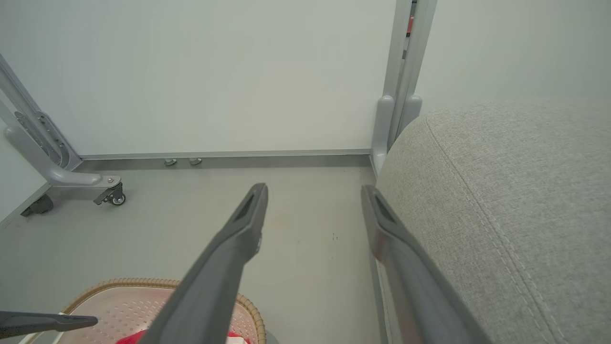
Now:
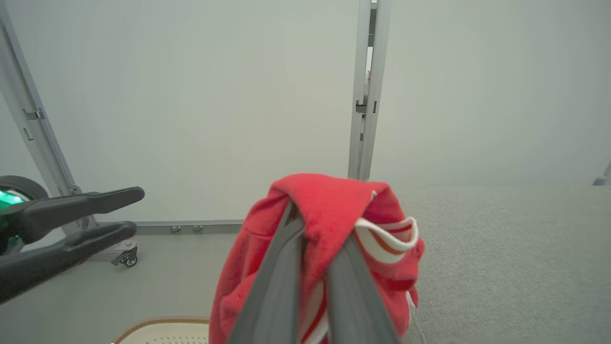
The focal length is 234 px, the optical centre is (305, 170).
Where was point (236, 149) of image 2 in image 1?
[226, 52]
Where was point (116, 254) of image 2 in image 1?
[98, 192]
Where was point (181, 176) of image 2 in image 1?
[160, 94]
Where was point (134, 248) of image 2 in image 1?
[118, 185]
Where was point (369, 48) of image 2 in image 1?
out of view
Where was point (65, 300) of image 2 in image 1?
[48, 243]
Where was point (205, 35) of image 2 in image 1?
out of view
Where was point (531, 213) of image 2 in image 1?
out of view
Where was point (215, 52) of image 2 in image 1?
out of view
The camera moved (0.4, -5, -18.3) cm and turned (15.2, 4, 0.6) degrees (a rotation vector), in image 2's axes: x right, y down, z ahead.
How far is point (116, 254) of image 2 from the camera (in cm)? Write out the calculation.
In image 1: (98, 192)
Lens distortion: too large to triangulate
Depth ≈ 71.4 cm
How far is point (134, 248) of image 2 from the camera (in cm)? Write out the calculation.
In image 1: (118, 185)
Lens distortion: small
Corrected for the turn = (118, 185) rotated by (-15.2, -4, -0.6) degrees = (78, 256)
Parallax in x = 78 - 134 = -56 px
Pixels from centre = 78 - 305 = -227 px
Depth = (focal length · move right - pixels from centre · move ahead) / parallax = (234 · 0.4 - (-227) · (-18.3)) / (-56) = (93.6 - 4154.1) / (-56) = -4060.5 / (-56) = 72.5 cm
